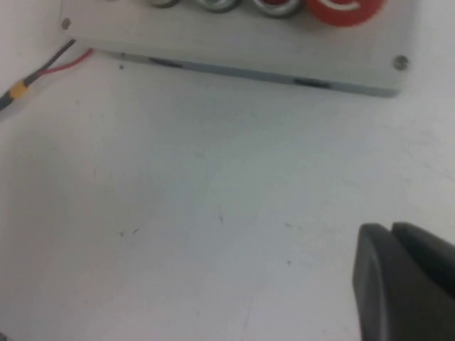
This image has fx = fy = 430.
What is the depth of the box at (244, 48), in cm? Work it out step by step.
True size ≈ 18.6 cm
Opposite edges: (95, 48), (411, 48)
Apparent size = 411 − 95 = 316 px
Depth = focal length × true size ÷ apparent size = 430 × 18.6 ÷ 316 = 25.3 cm
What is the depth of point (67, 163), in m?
0.346
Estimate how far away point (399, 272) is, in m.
0.070
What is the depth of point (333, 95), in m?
0.284
